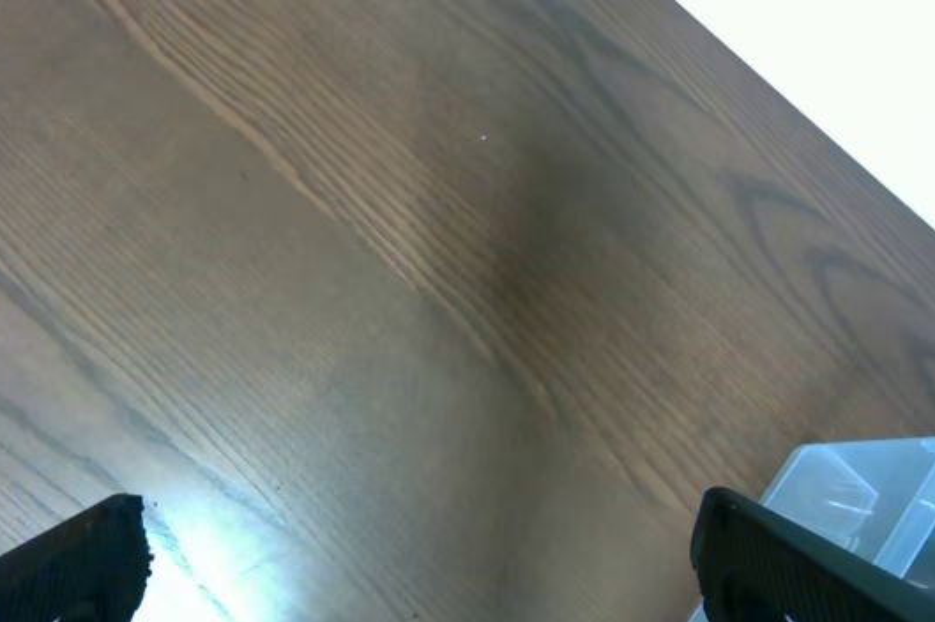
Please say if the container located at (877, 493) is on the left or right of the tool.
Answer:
Right.
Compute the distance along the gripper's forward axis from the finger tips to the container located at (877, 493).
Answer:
Roughly 0.206 m.
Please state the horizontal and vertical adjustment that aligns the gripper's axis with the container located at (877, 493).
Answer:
0.299 m right, 0.186 m down.
